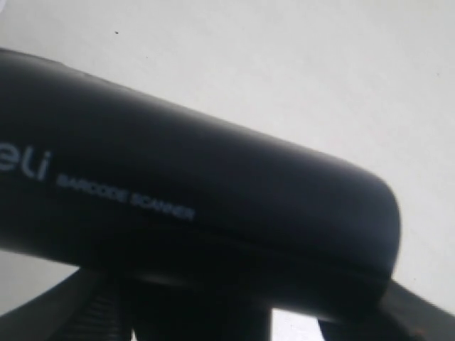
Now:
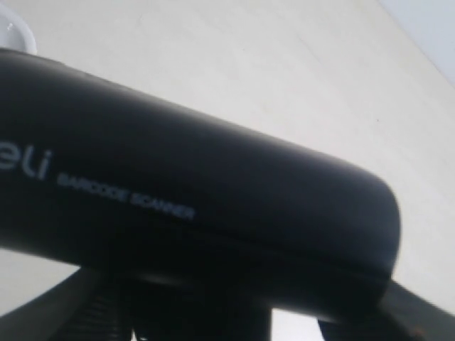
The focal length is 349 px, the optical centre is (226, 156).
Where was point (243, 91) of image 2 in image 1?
[281, 39]
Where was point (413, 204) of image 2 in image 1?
out of view
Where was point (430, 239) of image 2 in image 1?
out of view
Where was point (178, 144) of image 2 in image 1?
moved
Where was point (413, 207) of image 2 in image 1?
out of view
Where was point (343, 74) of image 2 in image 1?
[400, 16]
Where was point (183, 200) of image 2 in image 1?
moved
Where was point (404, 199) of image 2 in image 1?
out of view
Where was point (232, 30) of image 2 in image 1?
out of view
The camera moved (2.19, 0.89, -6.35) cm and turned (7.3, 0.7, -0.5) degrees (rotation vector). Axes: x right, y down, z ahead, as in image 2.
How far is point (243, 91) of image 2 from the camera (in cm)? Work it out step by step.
Match in image 1: (281, 39)
Lens distortion: small
With the camera's turn undone = (281, 39) rotated by (-7.3, -0.7, 0.5) degrees = (276, 87)
Disparity in x = 276 - 243 = 33 px
Pixels from centre = 276 - 226 = 50 px
Depth = (focal length * move right - pixels from centre * move ahead) / disparity = (349 * 2.19 - 50 * (-6.35)) / 33 = (764.31 - (-317.5)) / 33 = 1081.81 / 33 = 32.8 cm
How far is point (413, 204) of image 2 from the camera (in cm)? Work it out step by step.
Match in image 1: out of view, so can't triangulate
Depth ≈ 41.4 cm
